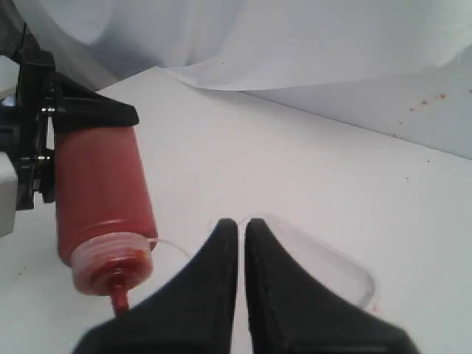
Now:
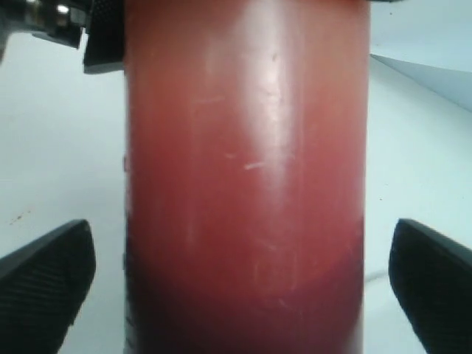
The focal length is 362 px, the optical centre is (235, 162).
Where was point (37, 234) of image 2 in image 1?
[34, 278]
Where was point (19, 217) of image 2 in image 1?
[20, 274]
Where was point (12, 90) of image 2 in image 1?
out of view
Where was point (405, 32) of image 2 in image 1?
[238, 72]
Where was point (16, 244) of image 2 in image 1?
[23, 288]
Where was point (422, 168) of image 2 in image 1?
[267, 155]
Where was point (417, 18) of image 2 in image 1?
[240, 62]
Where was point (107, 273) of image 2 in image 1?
hidden
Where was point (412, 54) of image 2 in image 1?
[247, 84]
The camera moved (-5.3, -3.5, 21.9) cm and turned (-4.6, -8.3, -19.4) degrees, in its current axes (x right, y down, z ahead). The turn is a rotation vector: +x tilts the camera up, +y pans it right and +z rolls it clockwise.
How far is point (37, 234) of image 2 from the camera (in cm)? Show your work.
Match in image 1: (34, 278)
Lens distortion: small
Corrected for the turn = (34, 278) rotated by (4.6, 8.3, 19.4) degrees = (80, 182)
Disparity in y = 182 − 234 = -52 px
Pixels from centre = 182 − 162 = 20 px
Depth = (focal length × move down − pixels from centre × move ahead) ÷ disparity = (362 × (-3.5) − 20 × 21.9) ÷ (-52) = (-1267 − 438) ÷ (-52) = -1705 ÷ (-52) = 32.8 cm
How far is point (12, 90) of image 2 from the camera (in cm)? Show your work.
Match in image 1: out of view, so can't triangulate
Estimated depth ≈ 53.5 cm
